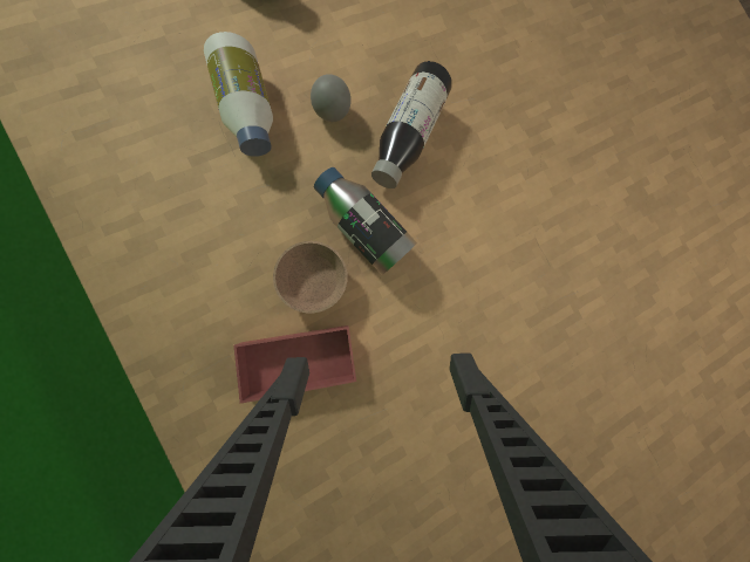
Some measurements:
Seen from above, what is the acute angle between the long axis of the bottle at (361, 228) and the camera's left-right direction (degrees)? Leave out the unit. 47
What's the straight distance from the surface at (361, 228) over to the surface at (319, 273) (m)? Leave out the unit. 0.07
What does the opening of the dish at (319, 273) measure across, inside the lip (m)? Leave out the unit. 0.07
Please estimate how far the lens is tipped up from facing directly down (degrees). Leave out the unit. 10
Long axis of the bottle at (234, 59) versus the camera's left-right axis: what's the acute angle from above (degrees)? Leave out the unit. 74
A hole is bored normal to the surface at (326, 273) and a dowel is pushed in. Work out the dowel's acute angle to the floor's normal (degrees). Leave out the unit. 0
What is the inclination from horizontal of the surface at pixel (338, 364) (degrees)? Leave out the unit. 0
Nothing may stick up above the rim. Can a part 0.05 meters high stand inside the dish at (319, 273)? No.
